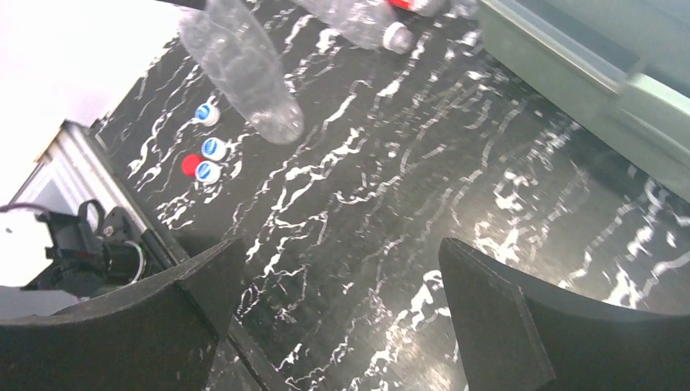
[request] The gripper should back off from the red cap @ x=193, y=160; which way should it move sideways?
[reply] right
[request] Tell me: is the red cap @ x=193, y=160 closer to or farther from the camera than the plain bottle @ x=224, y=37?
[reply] farther
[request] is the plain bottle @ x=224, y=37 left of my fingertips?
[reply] yes
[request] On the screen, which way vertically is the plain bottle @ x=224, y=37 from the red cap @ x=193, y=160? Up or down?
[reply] up
